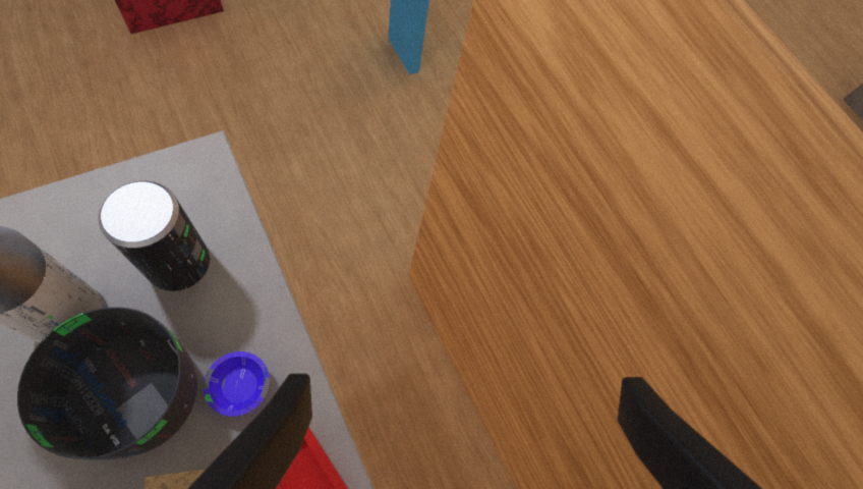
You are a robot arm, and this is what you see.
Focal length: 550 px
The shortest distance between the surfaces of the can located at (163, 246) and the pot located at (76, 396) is 41 millimetres.
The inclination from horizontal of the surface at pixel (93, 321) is 88°.
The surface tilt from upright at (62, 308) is 0°.
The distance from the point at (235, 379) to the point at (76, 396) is 143 millimetres.
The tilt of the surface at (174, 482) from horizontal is 0°.
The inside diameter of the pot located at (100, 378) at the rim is 124 millimetres.
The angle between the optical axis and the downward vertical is 25°.
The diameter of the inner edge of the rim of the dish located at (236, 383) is 52 millimetres.
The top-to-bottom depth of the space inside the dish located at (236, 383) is 14 millimetres.
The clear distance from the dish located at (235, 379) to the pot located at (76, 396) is 8 millimetres.
